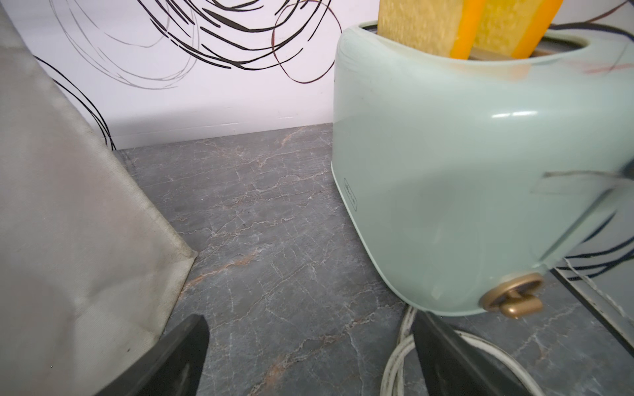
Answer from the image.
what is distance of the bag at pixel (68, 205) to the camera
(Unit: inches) 5.1
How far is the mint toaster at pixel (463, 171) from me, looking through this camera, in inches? 4.1
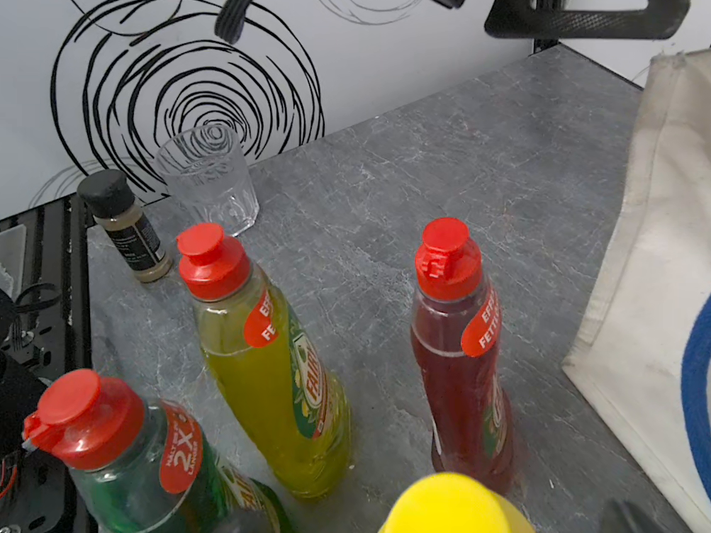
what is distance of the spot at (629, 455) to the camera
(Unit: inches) 12.3
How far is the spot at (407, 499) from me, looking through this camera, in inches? 4.1
